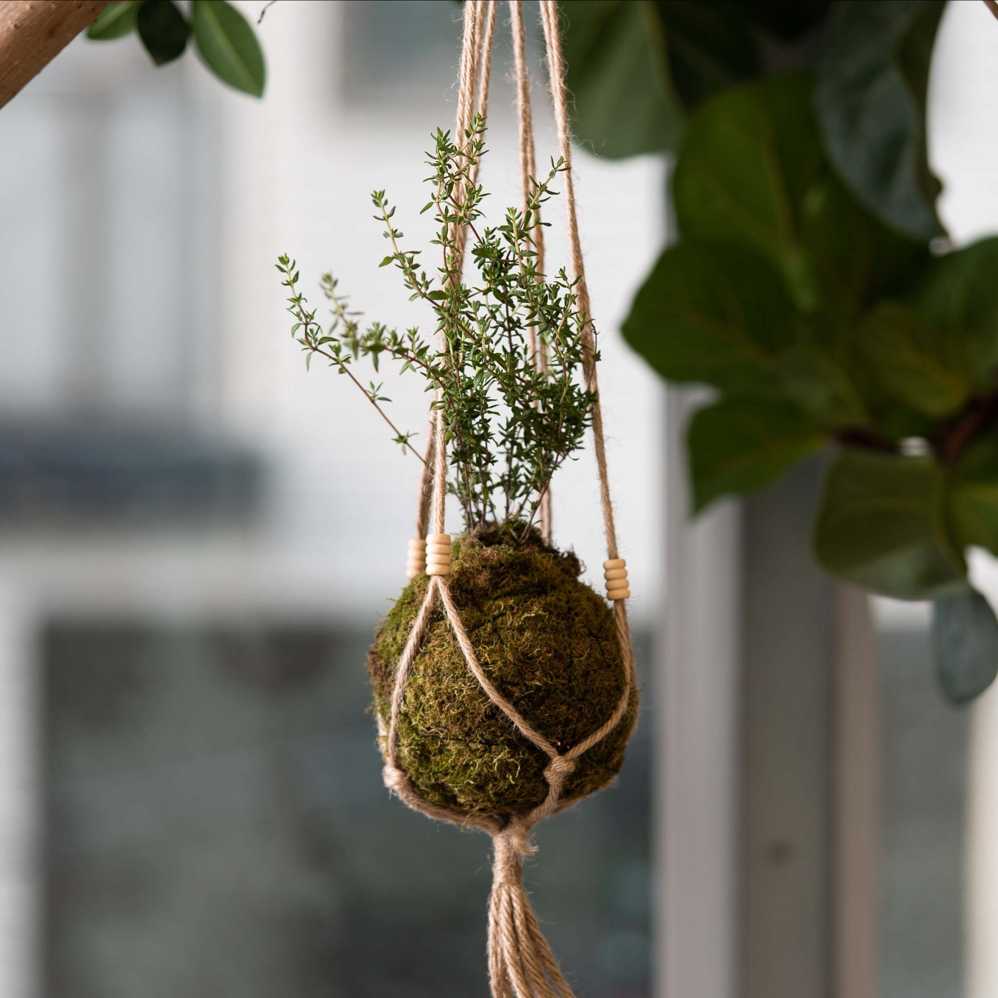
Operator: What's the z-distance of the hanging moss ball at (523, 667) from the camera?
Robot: 20.0 inches
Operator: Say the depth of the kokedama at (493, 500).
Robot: 22.2 inches
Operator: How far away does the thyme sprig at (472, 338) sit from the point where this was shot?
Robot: 20.7 inches
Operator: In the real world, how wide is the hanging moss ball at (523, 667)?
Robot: 4.0 inches
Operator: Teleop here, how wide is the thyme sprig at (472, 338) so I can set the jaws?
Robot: 4.2 inches
